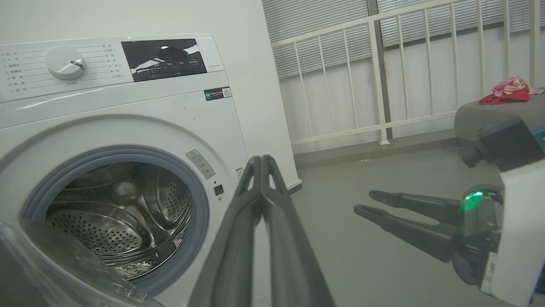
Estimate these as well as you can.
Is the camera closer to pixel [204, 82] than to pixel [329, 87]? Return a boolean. true
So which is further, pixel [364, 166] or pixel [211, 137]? pixel [364, 166]
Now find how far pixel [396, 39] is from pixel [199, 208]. approximately 1.81 m
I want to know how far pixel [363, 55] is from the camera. approximately 1.66 m
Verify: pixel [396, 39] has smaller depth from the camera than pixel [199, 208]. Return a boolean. false
